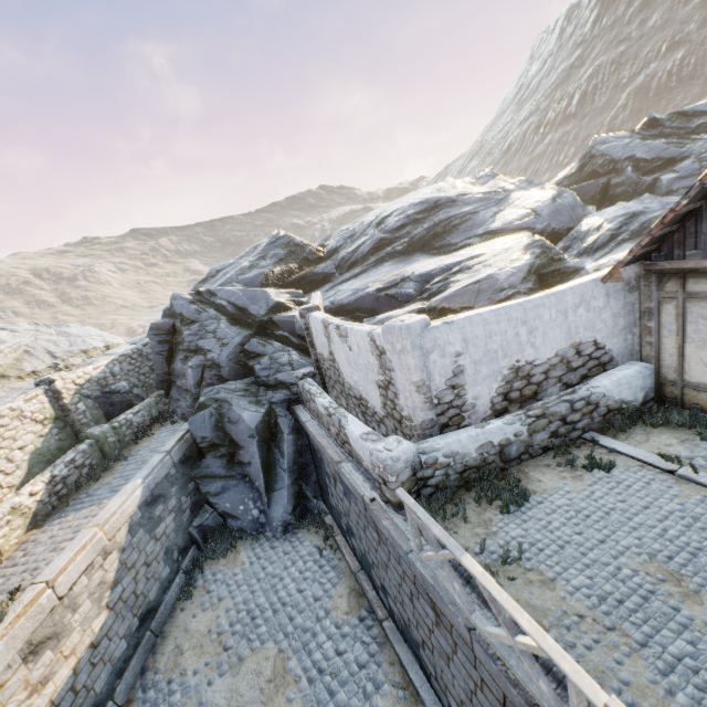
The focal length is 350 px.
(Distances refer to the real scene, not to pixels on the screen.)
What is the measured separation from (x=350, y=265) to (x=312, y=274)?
231 centimetres

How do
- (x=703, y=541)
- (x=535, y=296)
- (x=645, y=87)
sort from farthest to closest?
(x=645, y=87)
(x=535, y=296)
(x=703, y=541)

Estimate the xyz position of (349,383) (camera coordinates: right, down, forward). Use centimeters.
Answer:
(-11, 84, 980)

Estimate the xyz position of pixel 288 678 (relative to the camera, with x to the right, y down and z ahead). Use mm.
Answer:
(-1347, 6780, 7367)

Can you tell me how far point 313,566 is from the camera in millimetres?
9891

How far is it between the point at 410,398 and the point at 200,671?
788 cm

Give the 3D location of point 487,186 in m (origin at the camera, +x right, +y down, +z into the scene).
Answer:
(8.23, -10.26, 21.67)

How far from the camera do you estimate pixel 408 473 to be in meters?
6.25

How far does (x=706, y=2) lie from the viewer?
63.9 metres

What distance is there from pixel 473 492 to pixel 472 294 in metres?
5.98

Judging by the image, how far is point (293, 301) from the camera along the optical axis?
1556 cm

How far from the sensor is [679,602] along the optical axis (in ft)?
13.3

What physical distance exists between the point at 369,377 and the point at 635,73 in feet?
325

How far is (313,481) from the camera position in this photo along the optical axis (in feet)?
39.3

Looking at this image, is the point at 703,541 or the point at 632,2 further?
the point at 632,2

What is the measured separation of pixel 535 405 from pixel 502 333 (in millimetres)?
1656

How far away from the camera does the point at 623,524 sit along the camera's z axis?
16.9ft

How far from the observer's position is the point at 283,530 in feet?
37.1

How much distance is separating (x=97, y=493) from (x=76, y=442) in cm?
296

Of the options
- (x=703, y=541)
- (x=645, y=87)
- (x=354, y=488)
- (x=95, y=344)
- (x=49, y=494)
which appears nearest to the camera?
(x=703, y=541)

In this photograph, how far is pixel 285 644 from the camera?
805cm

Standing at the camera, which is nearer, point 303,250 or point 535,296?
point 535,296

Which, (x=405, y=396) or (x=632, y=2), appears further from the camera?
(x=632, y=2)
